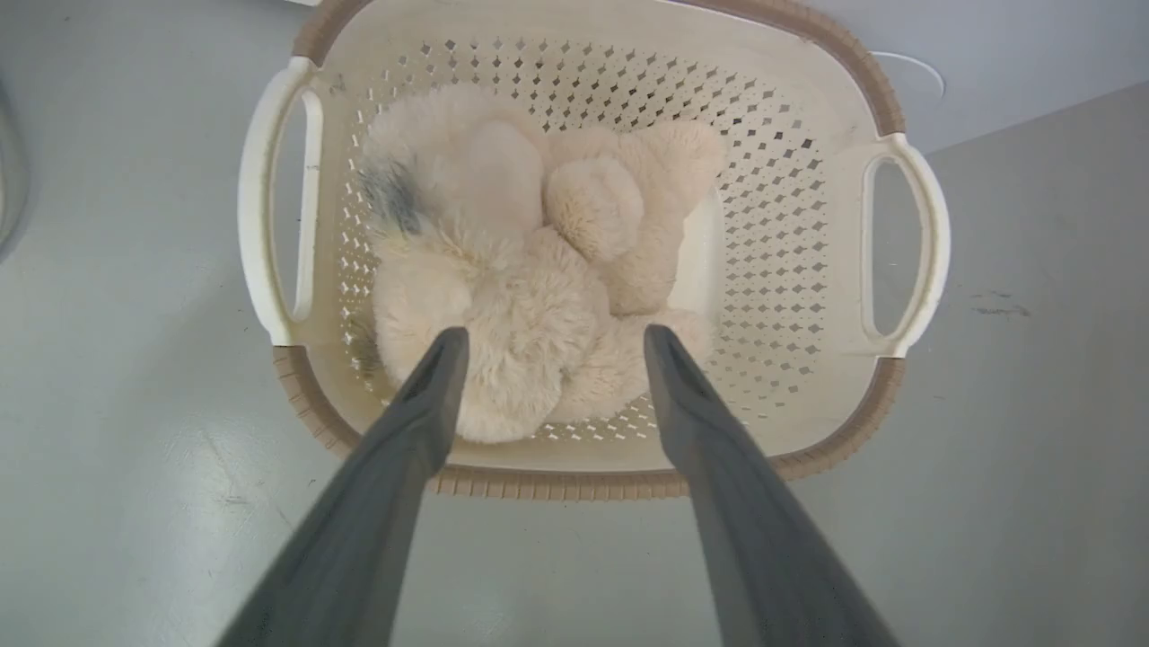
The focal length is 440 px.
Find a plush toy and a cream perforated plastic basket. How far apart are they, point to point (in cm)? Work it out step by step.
Plush toy: pixel (496, 266), depth ≈ 15.1 cm
Cream perforated plastic basket: pixel (751, 66), depth ≈ 24.3 cm
Difference in the image plane ≈ 17.7 cm
Depth difference = 24.3 − 15.1 = 9.2 cm
Total distance = √(difference in the image plane² + depth difference²) = √(17.7² + 9.2²) = 19.9 cm
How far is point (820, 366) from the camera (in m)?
0.253
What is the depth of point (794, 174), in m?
0.283
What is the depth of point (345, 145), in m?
0.210
